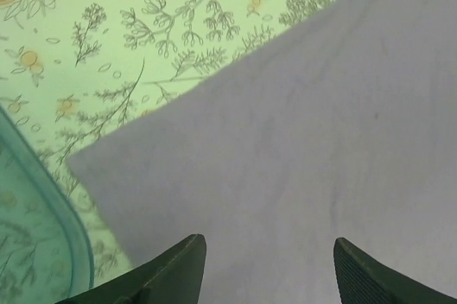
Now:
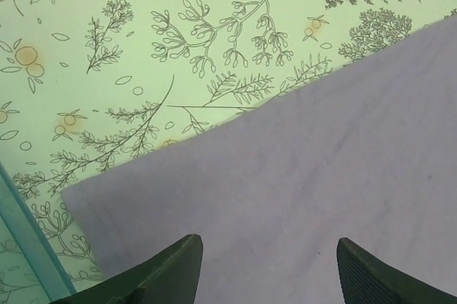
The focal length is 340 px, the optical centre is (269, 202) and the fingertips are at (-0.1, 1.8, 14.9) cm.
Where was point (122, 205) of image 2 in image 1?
[114, 166]
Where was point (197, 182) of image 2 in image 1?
[172, 141]
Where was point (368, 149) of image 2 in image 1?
[316, 98]
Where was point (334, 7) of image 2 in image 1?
out of view
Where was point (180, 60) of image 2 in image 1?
[148, 45]
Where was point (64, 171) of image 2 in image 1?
[67, 144]
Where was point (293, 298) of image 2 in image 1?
[266, 230]
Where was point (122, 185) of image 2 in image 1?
[112, 150]
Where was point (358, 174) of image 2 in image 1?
[309, 120]
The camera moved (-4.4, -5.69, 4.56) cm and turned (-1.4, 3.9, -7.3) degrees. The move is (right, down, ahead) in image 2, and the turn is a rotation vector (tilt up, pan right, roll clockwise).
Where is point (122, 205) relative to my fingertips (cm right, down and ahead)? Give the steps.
Match in image 1: (114, 166)
Lens distortion: small
With the camera's turn undone = (114, 166) rotated by (1.4, -3.9, 7.3) degrees = (91, 135)
Parallax in y = 135 - 205 = -70 px
Pixels from centre = 135 - 202 = -67 px
Depth = (focal length * move down - pixels from centre * move ahead) / parallax = (340 * (-5.69) - (-67) * 4.56) / (-70) = (-1934.6 - (-305.52)) / (-70) = -1629.08 / (-70) = 23.3 cm
Right of the camera = (x - centre x) * depth / focal length = (122 - 269) * 23.3 / 340 = -10.1 cm
Down from the camera = (y - centre y) * depth / focal length = (205 - 202) * 23.3 / 340 = 0.2 cm
From the fingertips = (right, down, depth) - fingertips = (-10.1, 0.2, 23.3) - (-0.1, 1.8, 14.9) = (-10.0, -1.6, 8.4) cm
If I closed now, would that point be between the fingertips? no
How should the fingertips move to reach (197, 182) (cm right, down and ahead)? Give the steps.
Match in image 1: (172, 141)
Lens distortion: small
With the camera's turn undone = (172, 141) rotated by (1.4, -3.9, 7.3) degrees = (155, 117)
Parallax in y = 117 - 182 = -65 px
Pixels from centre = 117 - 202 = -85 px
Depth = (focal length * move down - pixels from centre * move ahead) / parallax = (340 * (-5.69) - (-85) * 4.56) / (-65) = (-1934.6 - (-387.6)) / (-65) = -1547 / (-65) = 23.8 cm
Right of the camera = (x - centre x) * depth / focal length = (197 - 269) * 23.8 / 340 = -5.0 cm
Down from the camera = (y - centre y) * depth / focal length = (182 - 202) * 23.8 / 340 = -1.4 cm
From the fingertips = (right, down, depth) - fingertips = (-5.0, -1.4, 23.8) - (-0.1, 1.8, 14.9) = (-4.9, -3.2, 8.9) cm
If I closed now, would that point be between the fingertips? no
